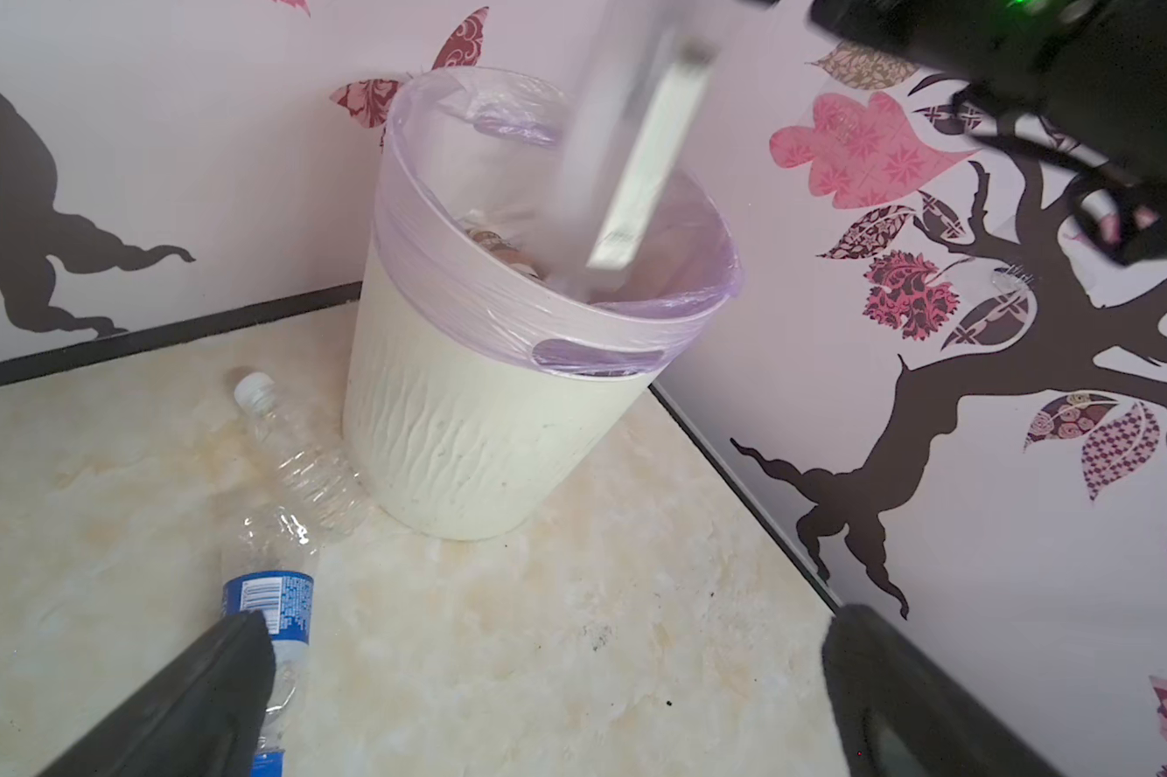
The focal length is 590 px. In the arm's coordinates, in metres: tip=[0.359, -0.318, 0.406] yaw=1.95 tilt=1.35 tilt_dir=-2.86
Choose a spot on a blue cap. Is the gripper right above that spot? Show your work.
Blue cap: at (275, 774)
Where the gripper would land: below the image
Offset right in the image: about -0.026 m
Offset up in the image: about 0.061 m
Image right, in the arm's axes = (cos(yaw), sin(yaw)) = (cos(1.95), sin(1.95)) = (-0.370, 0.929)
Image up, in the arm's axes = (-sin(yaw), cos(yaw)) = (-0.929, -0.370)
Move = offset right * image right + offset up * image up = -0.026 * (-0.370, 0.929) + 0.061 * (-0.929, -0.370) = (-0.047, -0.047) m
Goal = tip + move = (0.359, -0.318) + (-0.047, -0.047) = (0.312, -0.365) m
Length of the move = sqrt((-0.047)^2 + (-0.047)^2) = 0.066 m
Lined up (within 0.02 m)? 0.066 >= 0.02, so no
